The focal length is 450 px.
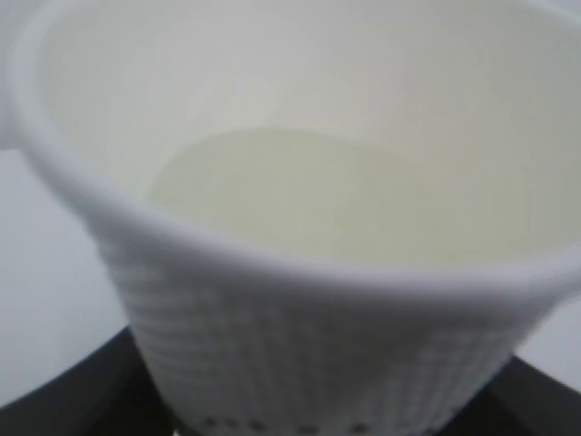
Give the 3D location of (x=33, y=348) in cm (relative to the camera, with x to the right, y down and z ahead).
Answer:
(-10.1, 5.7, 17.6)

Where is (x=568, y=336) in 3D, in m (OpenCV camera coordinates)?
(0.124, 0.060, 0.201)

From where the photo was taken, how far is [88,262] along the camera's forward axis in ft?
0.703

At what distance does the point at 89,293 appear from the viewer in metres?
0.199

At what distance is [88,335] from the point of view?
0.183m

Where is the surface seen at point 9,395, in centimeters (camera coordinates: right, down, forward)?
(-10.0, 6.9, 16.1)

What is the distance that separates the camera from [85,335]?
0.599ft

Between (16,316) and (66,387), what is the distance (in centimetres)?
14.0

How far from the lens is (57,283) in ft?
0.664

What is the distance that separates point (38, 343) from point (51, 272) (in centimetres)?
3.9

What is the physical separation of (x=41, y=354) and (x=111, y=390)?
123 mm

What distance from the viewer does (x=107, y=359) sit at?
3.16 inches

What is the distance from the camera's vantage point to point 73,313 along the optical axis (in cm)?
19.0

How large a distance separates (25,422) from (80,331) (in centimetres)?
13.2

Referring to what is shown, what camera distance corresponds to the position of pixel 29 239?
223mm

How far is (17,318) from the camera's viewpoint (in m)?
0.186

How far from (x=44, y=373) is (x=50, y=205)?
4.14 inches
